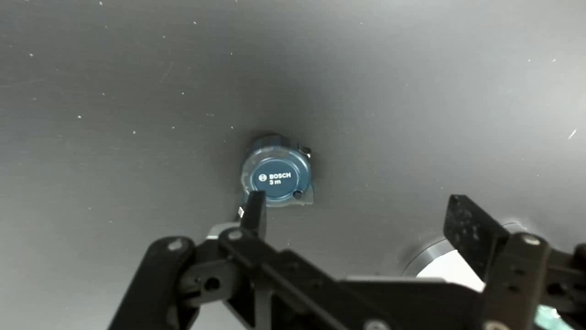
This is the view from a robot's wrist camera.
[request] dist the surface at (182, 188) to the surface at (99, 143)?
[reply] approximately 8.0 cm
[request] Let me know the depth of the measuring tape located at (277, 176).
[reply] approximately 27.2 cm
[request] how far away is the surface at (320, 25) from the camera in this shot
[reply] approximately 26.8 cm
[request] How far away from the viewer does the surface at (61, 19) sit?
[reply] approximately 25.5 cm
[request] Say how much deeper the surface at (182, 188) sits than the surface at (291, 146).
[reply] approximately 4.4 cm
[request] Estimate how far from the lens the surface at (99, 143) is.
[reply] approximately 29.4 cm
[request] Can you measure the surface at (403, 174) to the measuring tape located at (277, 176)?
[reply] approximately 12.9 cm
